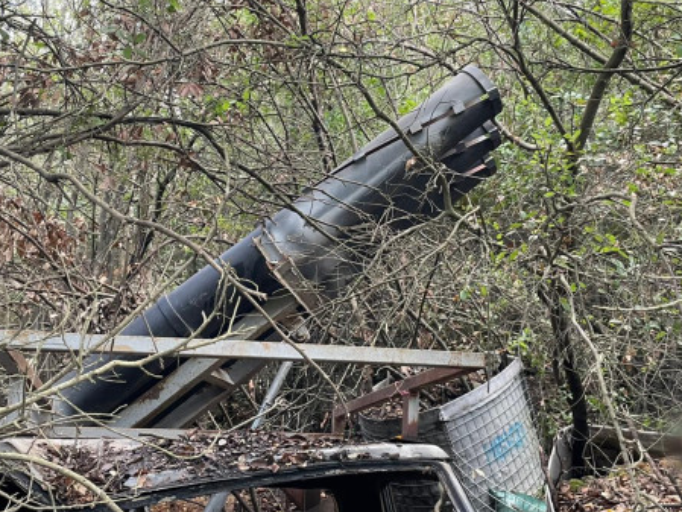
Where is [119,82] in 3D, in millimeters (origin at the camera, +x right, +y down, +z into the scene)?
(-1379, -1077, 5195)

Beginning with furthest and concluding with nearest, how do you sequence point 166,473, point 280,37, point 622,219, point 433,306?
point 280,37, point 433,306, point 622,219, point 166,473

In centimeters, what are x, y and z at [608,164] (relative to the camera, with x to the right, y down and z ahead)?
(179, -61, 552)

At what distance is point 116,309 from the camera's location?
626 centimetres

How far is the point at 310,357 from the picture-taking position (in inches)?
167

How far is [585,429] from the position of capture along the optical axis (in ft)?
17.5

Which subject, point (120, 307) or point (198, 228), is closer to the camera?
point (120, 307)

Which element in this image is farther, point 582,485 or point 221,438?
point 582,485

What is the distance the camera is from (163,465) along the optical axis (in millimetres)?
3326

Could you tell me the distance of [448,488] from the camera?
3.22 m

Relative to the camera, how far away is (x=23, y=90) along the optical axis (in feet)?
16.4

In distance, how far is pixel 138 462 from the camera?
11.1 ft

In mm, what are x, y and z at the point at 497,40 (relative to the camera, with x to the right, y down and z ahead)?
(1080, -1488, 5709)

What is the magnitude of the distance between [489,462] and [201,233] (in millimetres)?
3426

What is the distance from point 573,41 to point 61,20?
3987mm

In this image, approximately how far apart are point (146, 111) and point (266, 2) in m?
1.91

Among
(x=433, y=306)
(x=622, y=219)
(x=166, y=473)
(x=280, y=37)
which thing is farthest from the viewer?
(x=280, y=37)

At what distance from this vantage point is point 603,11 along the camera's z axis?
6.00m

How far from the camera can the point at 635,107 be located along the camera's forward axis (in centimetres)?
549

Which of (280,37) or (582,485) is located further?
(280,37)

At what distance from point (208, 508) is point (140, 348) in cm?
108

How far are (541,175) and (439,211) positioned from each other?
80cm

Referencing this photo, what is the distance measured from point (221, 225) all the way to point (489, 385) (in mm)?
3292
